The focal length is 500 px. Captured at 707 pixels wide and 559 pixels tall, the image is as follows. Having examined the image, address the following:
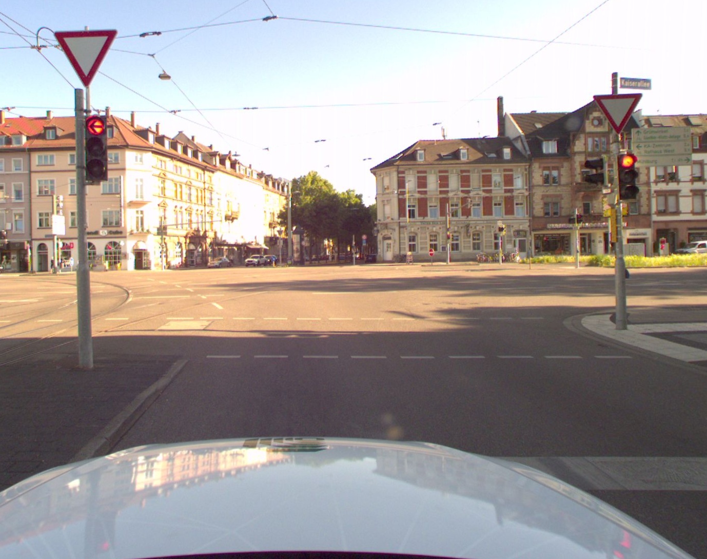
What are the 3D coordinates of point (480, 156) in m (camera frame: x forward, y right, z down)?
(60.54, 14.30, -14.37)

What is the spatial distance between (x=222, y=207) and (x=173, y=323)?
70.4 metres

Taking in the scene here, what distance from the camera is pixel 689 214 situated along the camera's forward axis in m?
63.3

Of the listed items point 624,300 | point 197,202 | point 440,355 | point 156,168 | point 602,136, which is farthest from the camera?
point 197,202

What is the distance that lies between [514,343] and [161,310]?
8.02m

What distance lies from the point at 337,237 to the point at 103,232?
3643 centimetres

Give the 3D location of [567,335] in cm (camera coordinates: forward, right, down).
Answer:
(936, 357, 92)

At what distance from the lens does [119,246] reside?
59.1 m

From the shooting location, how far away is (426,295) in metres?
16.1

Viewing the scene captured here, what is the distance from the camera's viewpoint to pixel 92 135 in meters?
5.78

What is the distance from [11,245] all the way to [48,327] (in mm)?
53884

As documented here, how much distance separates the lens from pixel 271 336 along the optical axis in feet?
27.8

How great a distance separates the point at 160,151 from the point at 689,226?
62174mm

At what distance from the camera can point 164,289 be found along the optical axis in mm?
18984

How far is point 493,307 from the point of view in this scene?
13.2m

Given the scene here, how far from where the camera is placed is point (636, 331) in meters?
9.57

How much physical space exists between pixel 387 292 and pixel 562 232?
49.9 m

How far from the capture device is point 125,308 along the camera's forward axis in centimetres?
1231

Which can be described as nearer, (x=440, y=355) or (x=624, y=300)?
(x=440, y=355)

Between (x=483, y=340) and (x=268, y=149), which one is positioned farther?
(x=268, y=149)

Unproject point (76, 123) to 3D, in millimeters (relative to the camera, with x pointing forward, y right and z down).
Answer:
(5778, -3547, -1957)

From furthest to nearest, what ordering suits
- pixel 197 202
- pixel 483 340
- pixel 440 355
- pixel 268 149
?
pixel 197 202, pixel 268 149, pixel 483 340, pixel 440 355

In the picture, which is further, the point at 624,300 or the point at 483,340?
the point at 624,300
